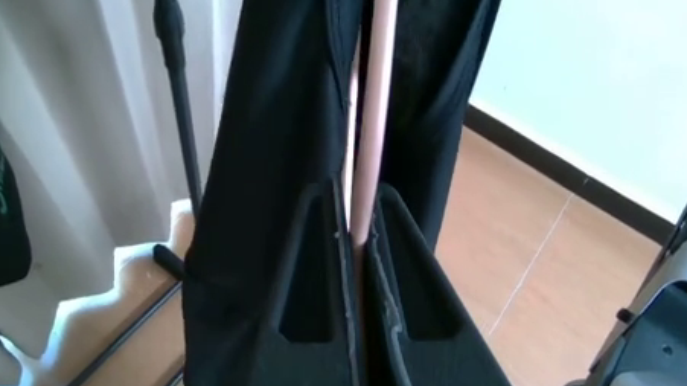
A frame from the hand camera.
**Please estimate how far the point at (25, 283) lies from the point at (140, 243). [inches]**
12.1 in

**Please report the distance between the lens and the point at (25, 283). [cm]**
93.7 cm

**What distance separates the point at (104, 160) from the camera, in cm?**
92.4 cm

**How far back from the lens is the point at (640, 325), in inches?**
15.0 in

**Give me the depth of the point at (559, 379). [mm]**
1257 mm

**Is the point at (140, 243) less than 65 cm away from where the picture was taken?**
no

